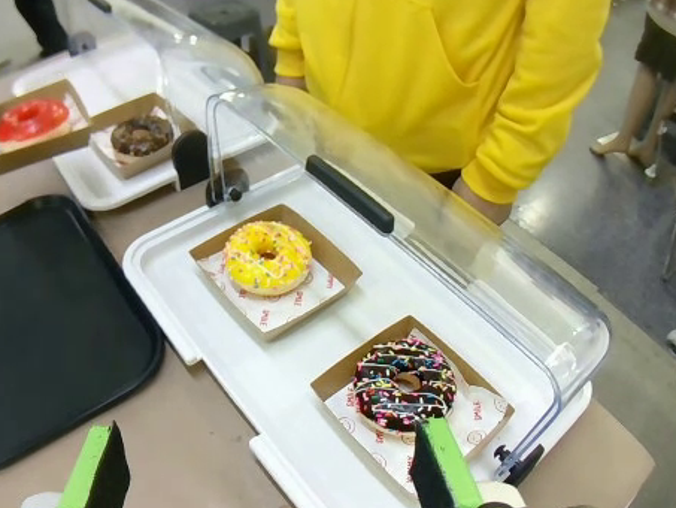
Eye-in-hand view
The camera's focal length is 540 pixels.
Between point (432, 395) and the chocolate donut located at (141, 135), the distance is 0.561 m.
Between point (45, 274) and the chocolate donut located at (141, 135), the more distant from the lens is the chocolate donut located at (141, 135).
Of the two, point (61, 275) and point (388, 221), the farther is point (61, 275).
